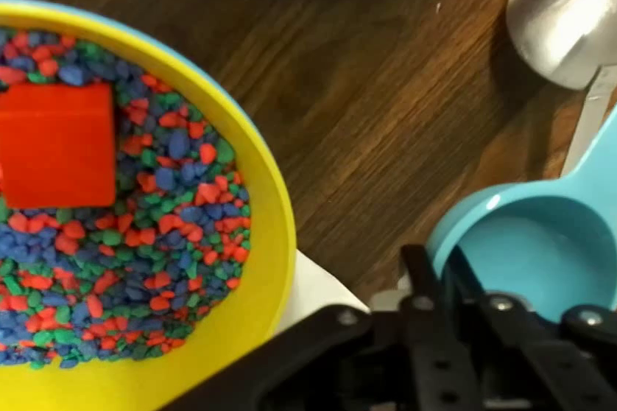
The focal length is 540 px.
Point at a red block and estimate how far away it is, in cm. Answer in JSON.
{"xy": [58, 148], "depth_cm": 15.0}
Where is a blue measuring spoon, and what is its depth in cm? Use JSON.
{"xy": [592, 191], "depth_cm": 16.0}
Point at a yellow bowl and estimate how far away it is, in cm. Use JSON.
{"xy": [268, 243], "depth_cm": 22.1}
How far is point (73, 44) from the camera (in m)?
0.167
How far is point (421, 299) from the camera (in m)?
0.129
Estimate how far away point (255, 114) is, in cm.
25.6
